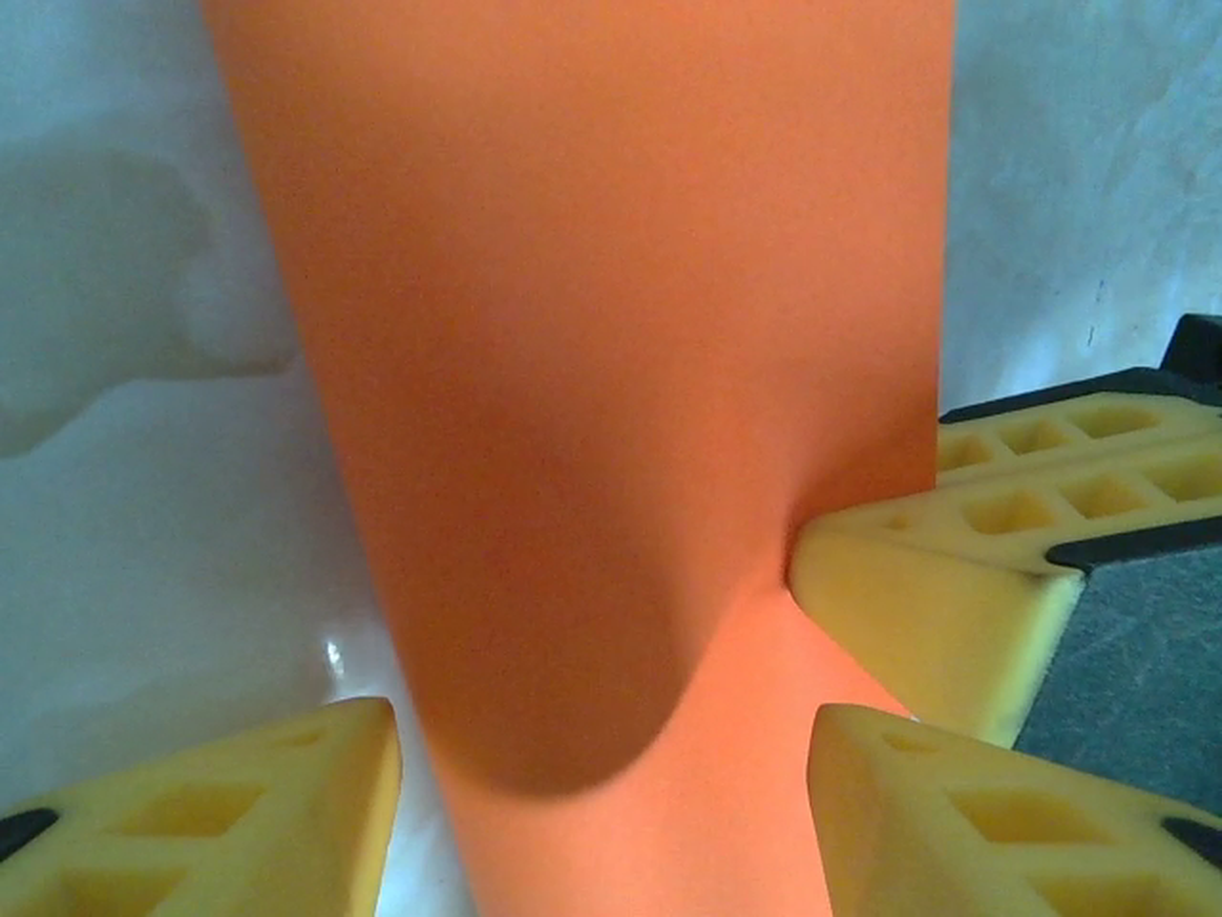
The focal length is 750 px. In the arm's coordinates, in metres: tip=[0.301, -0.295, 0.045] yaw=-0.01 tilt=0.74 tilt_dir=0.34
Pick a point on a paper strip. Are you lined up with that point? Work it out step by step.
Paper strip: at (611, 287)
Going straight down, the gripper lands at: (510, 675)
Error right in the image ≈ 0.012 m
Error up in the image ≈ 0.055 m
Image right, in the arm's axes = (cos(yaw), sin(yaw)) = (cos(-0.01), sin(-0.01)) = (1.000, -0.010)
Image up, in the arm's axes = (-sin(yaw), cos(yaw)) = (0.010, 1.000)
Move = error right × image right + error up × image up = 0.012 × (1.000, -0.010) + 0.055 × (0.010, 1.000) = (0.013, 0.055) m
Goal = tip + move = (0.301, -0.295) + (0.013, 0.055) = (0.314, -0.240) m
Length of the move = √(0.013² + 0.055²) = 0.057 m
Lined up (within 0.02 m)? 0.057 ≥ 0.02, so no
